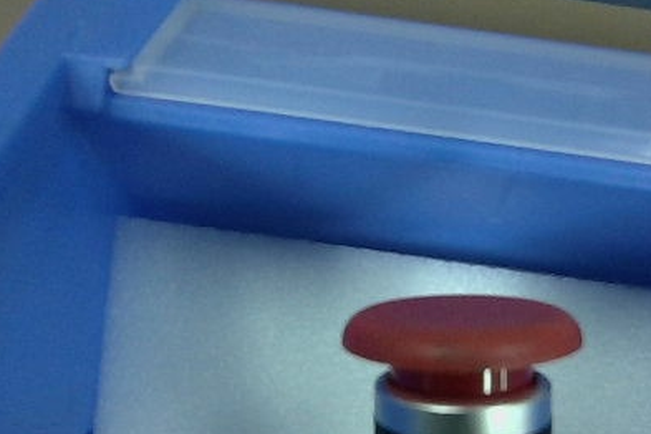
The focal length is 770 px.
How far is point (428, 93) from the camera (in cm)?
15.4
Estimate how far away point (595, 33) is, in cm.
21.4
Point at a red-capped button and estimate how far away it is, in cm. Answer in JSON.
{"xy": [449, 347], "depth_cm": 13.3}
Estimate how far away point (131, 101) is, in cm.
14.6
